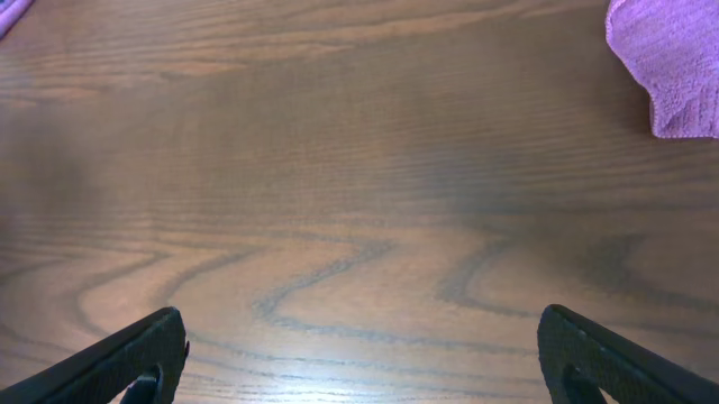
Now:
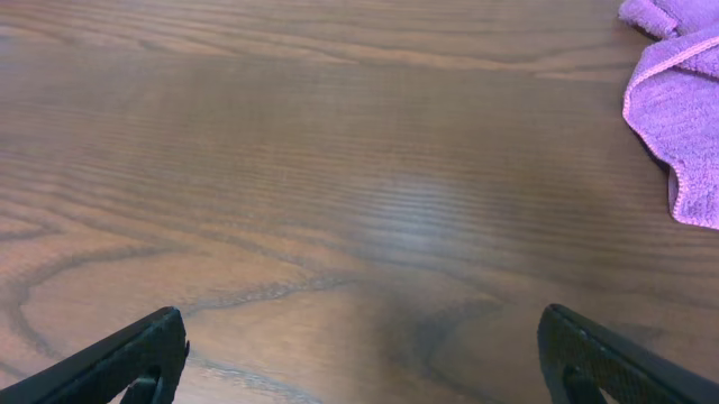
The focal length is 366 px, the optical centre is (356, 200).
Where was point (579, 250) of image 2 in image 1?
[573, 182]
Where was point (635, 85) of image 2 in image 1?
[616, 7]
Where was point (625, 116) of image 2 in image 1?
[608, 41]
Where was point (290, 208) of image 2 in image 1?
[332, 198]
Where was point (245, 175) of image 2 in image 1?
[289, 178]
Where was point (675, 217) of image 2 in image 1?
[656, 134]
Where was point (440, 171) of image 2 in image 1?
[447, 137]
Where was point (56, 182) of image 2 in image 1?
[149, 217]
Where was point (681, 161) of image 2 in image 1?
[655, 85]
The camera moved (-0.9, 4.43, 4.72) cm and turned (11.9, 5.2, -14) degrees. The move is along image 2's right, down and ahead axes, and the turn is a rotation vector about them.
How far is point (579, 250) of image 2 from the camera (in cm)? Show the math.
Match in image 1: (573, 182)
Lens distortion: small
Without the rotation = (573, 182) rotated by (-11.9, -5.2, 14) degrees = (524, 305)
Shift in x = 524 − 579 = -55 px
Pixels from centre = 524 − 356 = 168 px
Depth = (focal length × move right − pixels from centre × move ahead) ÷ shift = (366 × (-0.9) − 168 × 4.72) ÷ (-55) = (-329.4 − 792.96) ÷ (-55) = -1122.36 ÷ (-55) = 20.4 cm
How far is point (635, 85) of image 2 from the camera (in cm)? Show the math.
Match in image 1: (616, 7)
Lens distortion: small
Without the rotation = (616, 7) rotated by (-11.9, -5.2, 14) degrees = (580, 158)
Shift in y = 158 − 85 = 73 px
Pixels from centre = 158 − 200 = -42 px
Depth = (focal length × move down − pixels from centre × move ahead) ÷ shift = (366 × 4.43 − (-42) × 4.72) ÷ 73 = (1621.38 − (-198.24)) ÷ 73 = 1819.62 ÷ 73 = 24.9 cm
